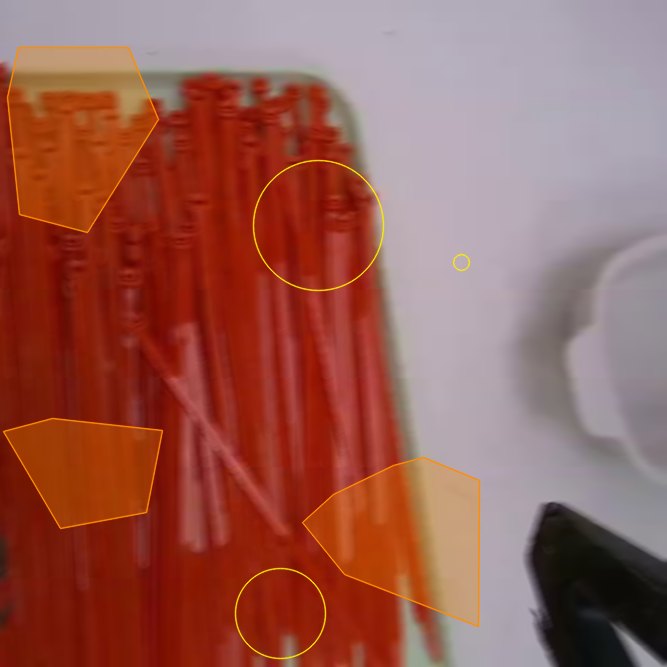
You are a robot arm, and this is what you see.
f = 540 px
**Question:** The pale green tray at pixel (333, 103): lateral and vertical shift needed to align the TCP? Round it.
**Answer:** Depth aside, aligning with the pale green tray at pixel (333, 103) needs a move of 4 cm to the right and 6 cm up.

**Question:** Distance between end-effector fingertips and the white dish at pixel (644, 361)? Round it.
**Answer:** The distance from the fingertips to the white dish at pixel (644, 361) is 36 cm.

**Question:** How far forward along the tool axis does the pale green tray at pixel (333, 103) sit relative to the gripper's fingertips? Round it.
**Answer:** In the pointing direction, the distance still to close between the jaws and the pale green tray at pixel (333, 103) is 27 cm.

